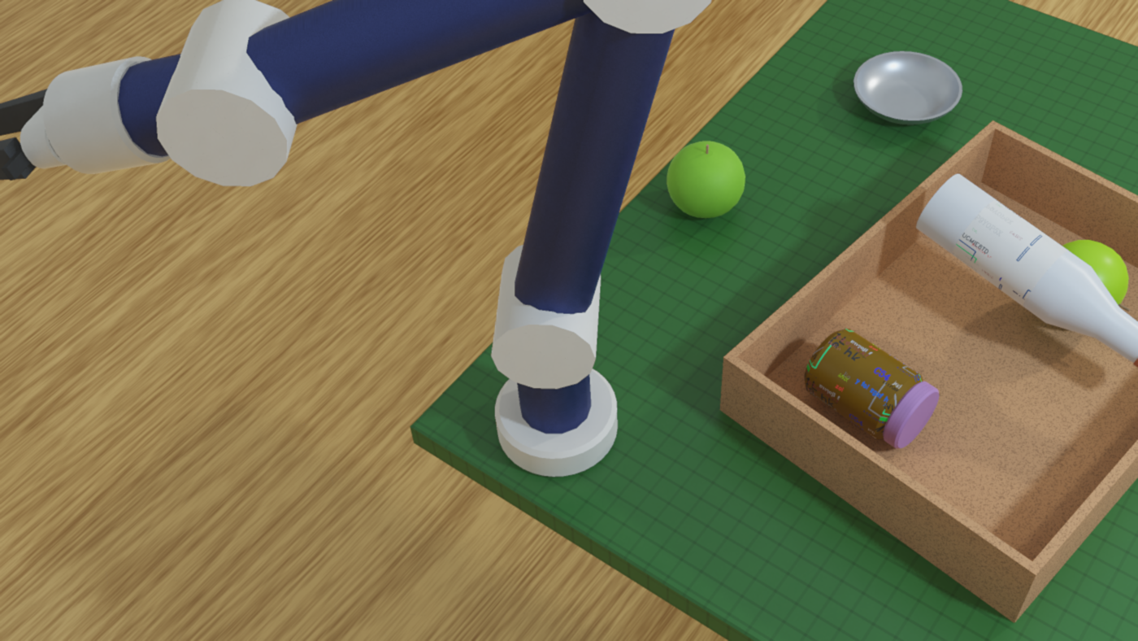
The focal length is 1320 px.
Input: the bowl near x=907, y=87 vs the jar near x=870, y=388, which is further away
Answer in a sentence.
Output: Looking at the bowl near x=907, y=87 and the jar near x=870, y=388, the one further back is the bowl.
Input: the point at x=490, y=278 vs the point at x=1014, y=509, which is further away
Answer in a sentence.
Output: Looking at the point at x=490, y=278 and the point at x=1014, y=509, the one further back is the point at x=490, y=278.
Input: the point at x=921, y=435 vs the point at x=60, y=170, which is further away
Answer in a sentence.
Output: Looking at the point at x=921, y=435 and the point at x=60, y=170, the one further back is the point at x=60, y=170.
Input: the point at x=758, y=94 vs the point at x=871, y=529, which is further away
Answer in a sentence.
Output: Looking at the point at x=758, y=94 and the point at x=871, y=529, the one further back is the point at x=758, y=94.
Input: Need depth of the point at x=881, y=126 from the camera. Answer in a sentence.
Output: The point at x=881, y=126 is at a depth of 1.40 m.
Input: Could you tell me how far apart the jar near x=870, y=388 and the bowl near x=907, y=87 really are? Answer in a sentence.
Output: The distance of the jar near x=870, y=388 from the bowl near x=907, y=87 is about 0.47 m.
